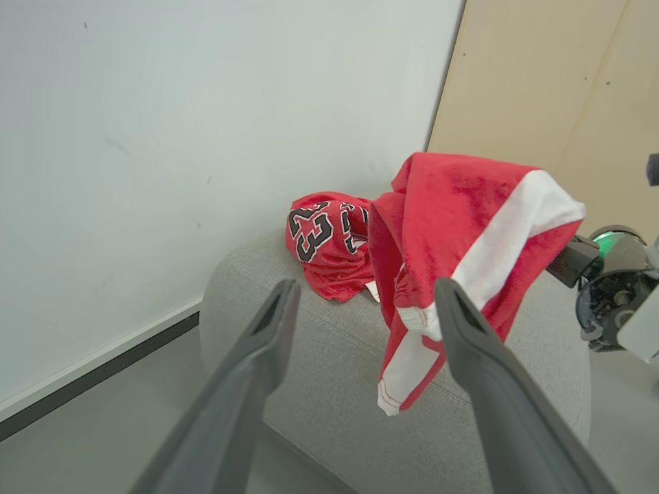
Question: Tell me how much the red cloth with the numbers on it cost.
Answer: The photo can't show what that cloth cost.

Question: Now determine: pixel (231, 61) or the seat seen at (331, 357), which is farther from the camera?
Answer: pixel (231, 61)

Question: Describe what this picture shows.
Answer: A gripper's two dark fingers reach toward red and white fabric above a rounded grey padded surface, with another red cloth with black numbers behind it and part of a robotic device at the right.

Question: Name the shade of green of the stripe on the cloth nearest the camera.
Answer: The stripe is white, not green.

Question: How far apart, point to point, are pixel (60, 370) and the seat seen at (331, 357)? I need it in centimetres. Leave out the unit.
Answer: 50.2

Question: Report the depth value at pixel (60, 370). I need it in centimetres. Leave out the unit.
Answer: 58.2

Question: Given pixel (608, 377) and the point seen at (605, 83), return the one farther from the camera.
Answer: point seen at (605, 83)

